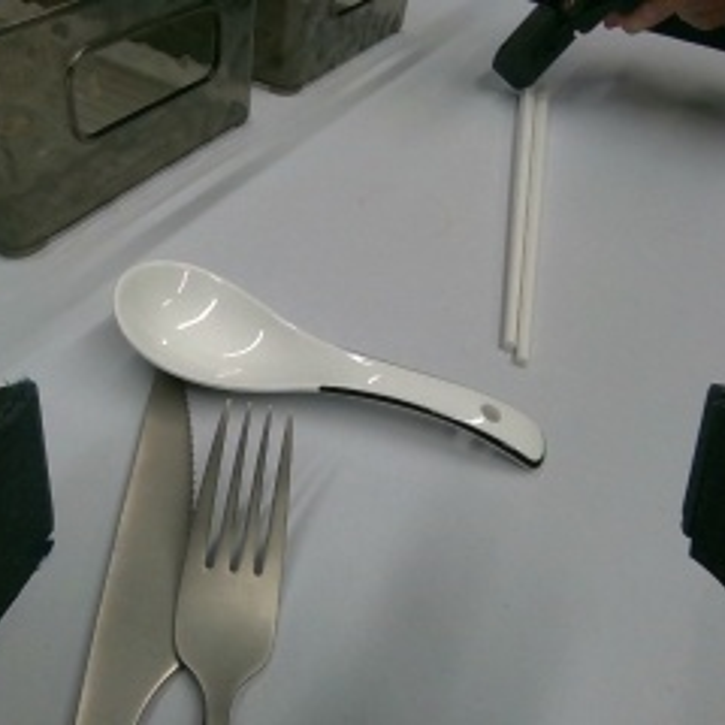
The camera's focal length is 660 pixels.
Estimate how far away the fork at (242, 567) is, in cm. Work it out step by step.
Physical span ≈ 2.3 cm
Edges: (187, 560), (279, 573)
Span in the image = √((279 - 187)² + (573 - 560)²) = 93 px
Depth = focal length · physical span / span in the image = 660 · 2.3 / 93 = 16.3 cm
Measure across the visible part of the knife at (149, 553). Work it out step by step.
Physical span ≈ 1.7 cm
Edges: (113, 546), (181, 560)
Span in the image = √((181 - 113)² + (560 - 546)²) = 69 px
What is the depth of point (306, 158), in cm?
30.6
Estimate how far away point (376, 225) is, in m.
0.274
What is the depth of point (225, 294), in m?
0.211
